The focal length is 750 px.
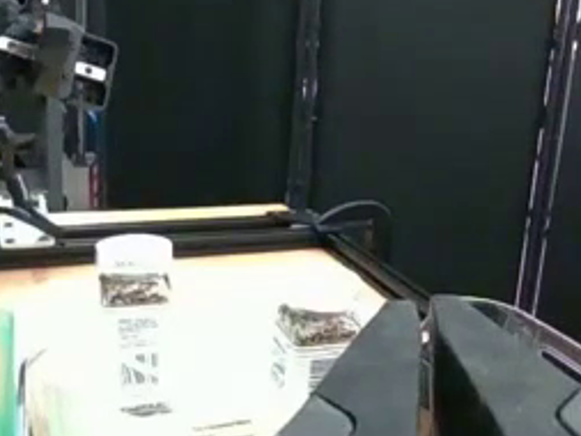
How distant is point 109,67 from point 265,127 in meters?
0.875

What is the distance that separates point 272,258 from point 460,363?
2.357ft

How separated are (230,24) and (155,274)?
1.044m

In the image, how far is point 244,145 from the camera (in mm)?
1485

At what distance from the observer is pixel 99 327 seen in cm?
45.4

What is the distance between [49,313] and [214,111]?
2.873ft

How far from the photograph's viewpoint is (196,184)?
1499 mm

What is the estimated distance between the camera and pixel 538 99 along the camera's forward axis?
5.113 ft

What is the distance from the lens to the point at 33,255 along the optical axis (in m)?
0.737

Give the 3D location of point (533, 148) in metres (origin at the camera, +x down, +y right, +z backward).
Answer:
(-0.154, 0.536, -1.594)

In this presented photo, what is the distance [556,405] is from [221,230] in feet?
2.579

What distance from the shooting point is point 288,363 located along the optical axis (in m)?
0.420

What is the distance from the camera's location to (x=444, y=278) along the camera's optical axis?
164.7cm

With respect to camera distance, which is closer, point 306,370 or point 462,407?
point 462,407

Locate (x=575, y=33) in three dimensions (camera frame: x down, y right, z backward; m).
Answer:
(-0.394, 0.607, -1.530)

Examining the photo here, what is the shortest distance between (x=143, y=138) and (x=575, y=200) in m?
0.970

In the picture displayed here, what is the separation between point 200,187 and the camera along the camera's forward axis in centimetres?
150.1

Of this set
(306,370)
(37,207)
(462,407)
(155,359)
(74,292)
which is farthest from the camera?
(37,207)

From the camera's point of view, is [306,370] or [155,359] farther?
[155,359]

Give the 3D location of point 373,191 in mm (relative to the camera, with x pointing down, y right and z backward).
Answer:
(-56, 175, -1543)

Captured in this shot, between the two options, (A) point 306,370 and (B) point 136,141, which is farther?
(B) point 136,141

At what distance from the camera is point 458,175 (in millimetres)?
1573

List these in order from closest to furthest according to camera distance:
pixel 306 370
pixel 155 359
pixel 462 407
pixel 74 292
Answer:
pixel 462 407 → pixel 306 370 → pixel 155 359 → pixel 74 292
